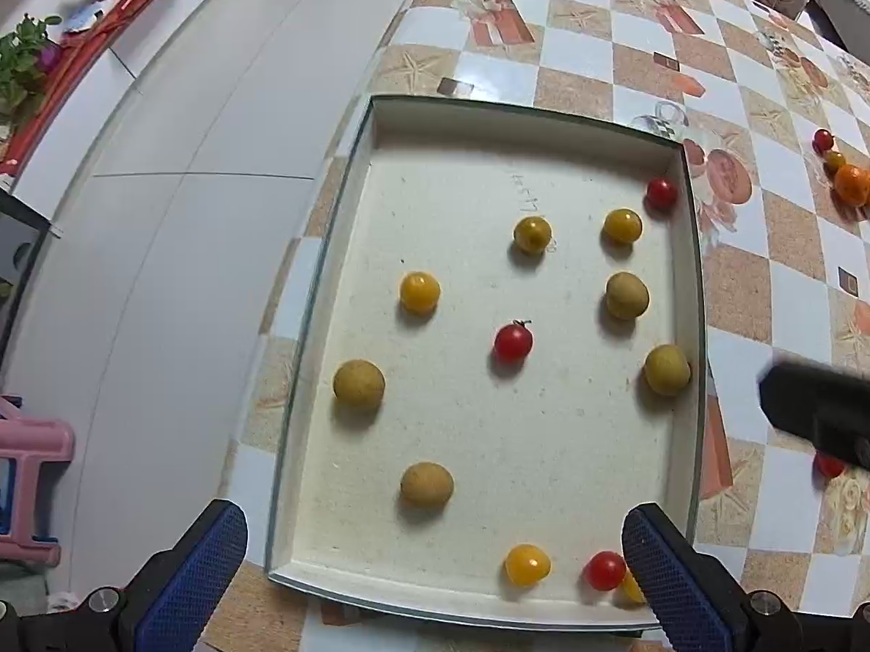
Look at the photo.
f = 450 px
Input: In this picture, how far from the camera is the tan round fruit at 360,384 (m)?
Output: About 0.22 m.
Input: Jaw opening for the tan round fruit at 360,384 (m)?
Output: Looks like 0.03 m.
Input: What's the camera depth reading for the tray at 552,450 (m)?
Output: Estimated at 0.23 m.
